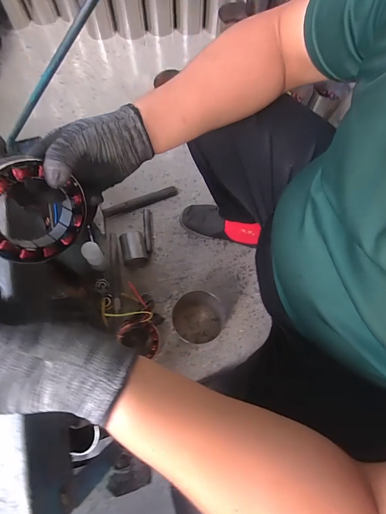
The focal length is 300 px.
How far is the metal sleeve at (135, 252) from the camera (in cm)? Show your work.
Edge pixels: (129, 231), (137, 267)
Real size ≈ 10.8 cm
Size in the image = sqrt((137 - 129)^2 + (267 - 231)^2) = 37 px
Distance from the camera = focal length * real size / size in the image = 300 * 10.8 / 37 = 87.6 cm
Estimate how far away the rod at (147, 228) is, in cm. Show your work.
Edge pixels: (147, 208), (148, 254)
Real size ≈ 14.1 cm
Size in the image = sqrt((148 - 147)^2 + (254 - 208)^2) = 46 px
Distance from the camera = focal length * real size / size in the image = 300 * 14.1 / 46 = 92.0 cm
